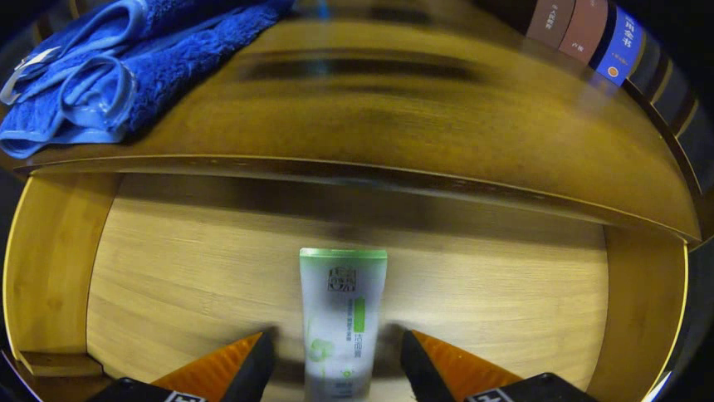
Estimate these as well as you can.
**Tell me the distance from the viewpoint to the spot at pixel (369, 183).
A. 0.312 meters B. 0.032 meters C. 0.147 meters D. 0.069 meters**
D. 0.069 meters

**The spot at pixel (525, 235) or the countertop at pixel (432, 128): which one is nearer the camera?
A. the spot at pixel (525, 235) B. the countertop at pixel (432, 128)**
B. the countertop at pixel (432, 128)

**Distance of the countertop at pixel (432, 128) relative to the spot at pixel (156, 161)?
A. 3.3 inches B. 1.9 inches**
A. 3.3 inches

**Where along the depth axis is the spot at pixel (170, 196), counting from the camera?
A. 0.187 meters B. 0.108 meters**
A. 0.187 meters

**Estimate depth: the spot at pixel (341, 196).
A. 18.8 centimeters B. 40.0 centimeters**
A. 18.8 centimeters

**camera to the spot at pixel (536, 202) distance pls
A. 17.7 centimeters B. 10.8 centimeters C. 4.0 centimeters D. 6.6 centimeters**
D. 6.6 centimeters

